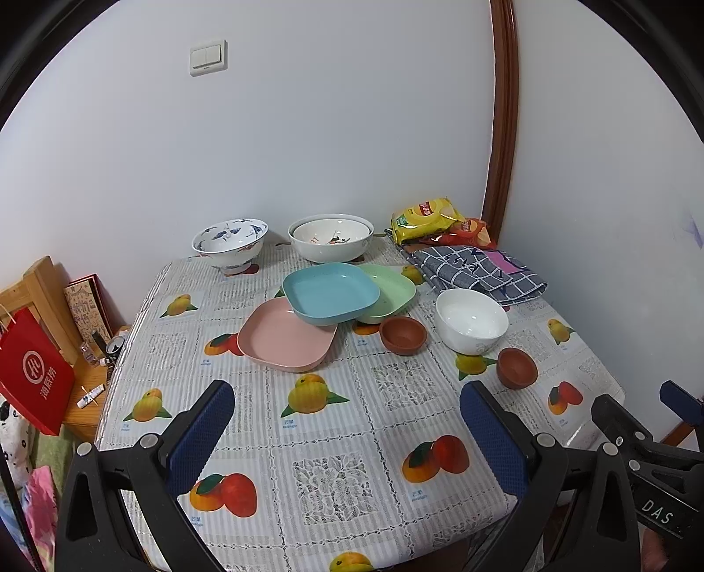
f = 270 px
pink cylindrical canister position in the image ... Not found
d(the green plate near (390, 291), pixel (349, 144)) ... 39 cm
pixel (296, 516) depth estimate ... 22 cm
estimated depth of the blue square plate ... 45 cm
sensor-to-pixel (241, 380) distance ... 35 cm
